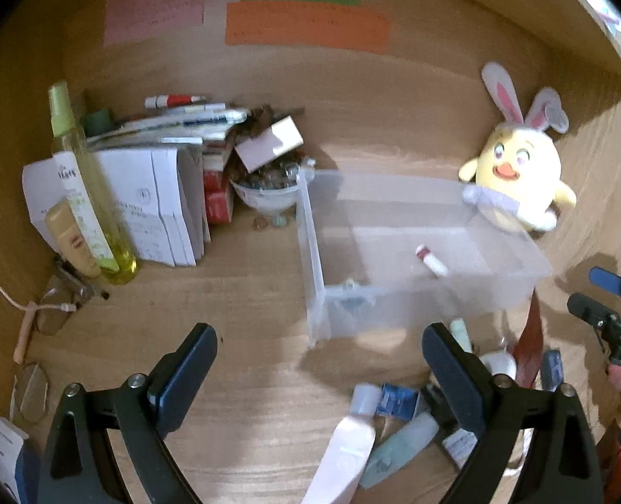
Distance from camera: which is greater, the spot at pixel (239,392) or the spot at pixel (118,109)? The spot at pixel (118,109).
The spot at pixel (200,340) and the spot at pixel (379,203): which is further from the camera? The spot at pixel (379,203).
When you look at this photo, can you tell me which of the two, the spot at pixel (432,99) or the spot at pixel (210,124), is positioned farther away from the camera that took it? The spot at pixel (432,99).
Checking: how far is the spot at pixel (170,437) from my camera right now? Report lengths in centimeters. 14 centimetres.
